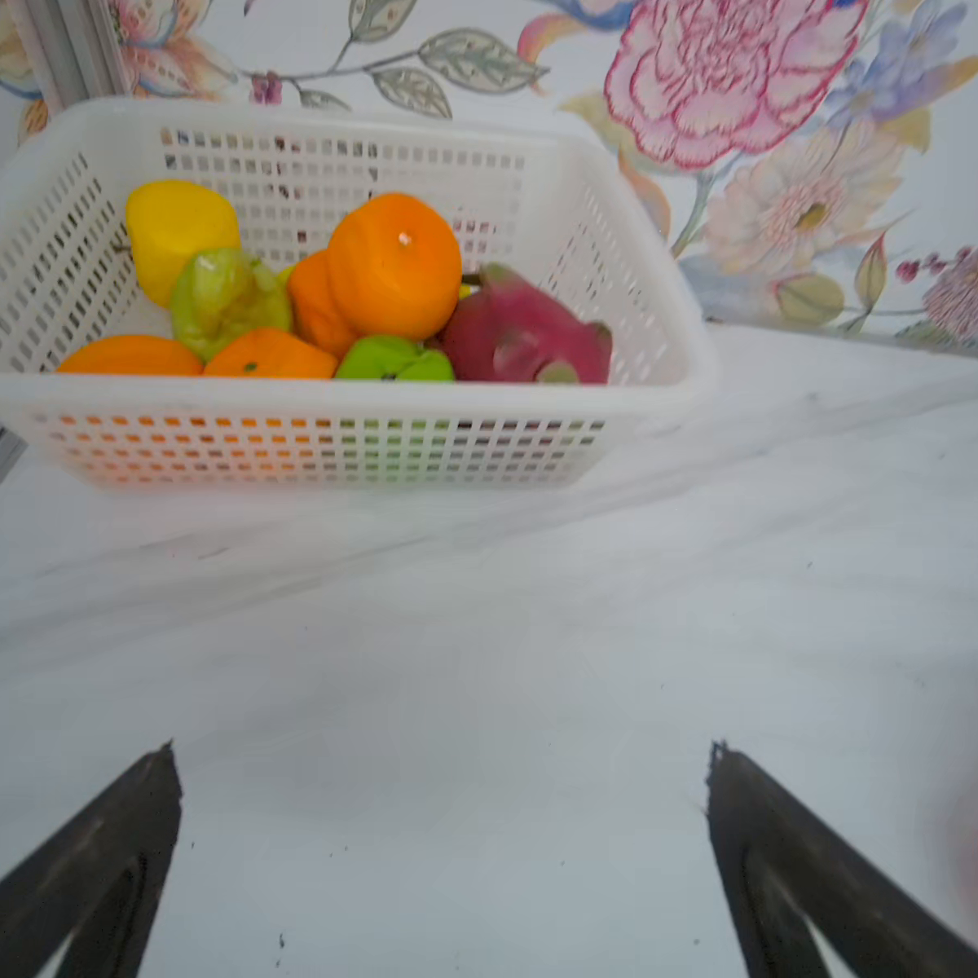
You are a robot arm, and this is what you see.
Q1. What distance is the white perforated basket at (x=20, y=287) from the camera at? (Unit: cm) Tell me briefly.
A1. The camera sees the white perforated basket at (x=20, y=287) at a depth of 27.0 cm.

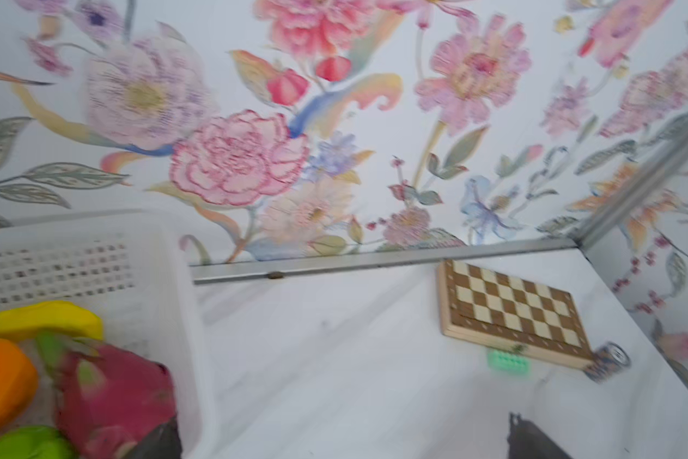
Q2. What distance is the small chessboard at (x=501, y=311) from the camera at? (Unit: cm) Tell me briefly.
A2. The camera sees the small chessboard at (x=501, y=311) at a depth of 56.9 cm.

